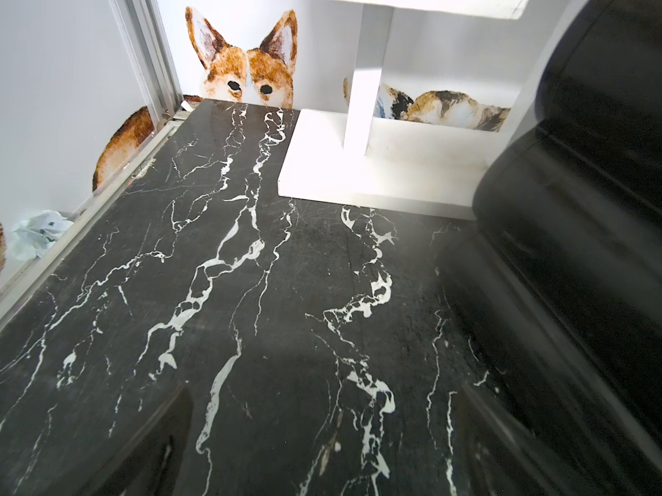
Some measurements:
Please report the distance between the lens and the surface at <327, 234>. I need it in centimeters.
~24.7 centimeters

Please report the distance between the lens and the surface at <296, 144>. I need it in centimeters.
~30.3 centimeters

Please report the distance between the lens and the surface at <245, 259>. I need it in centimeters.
~22.2 centimeters

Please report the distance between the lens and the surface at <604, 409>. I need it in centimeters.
~12.6 centimeters

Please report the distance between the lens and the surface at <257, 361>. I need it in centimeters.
~17.5 centimeters

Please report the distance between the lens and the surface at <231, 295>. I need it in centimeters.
~20.1 centimeters

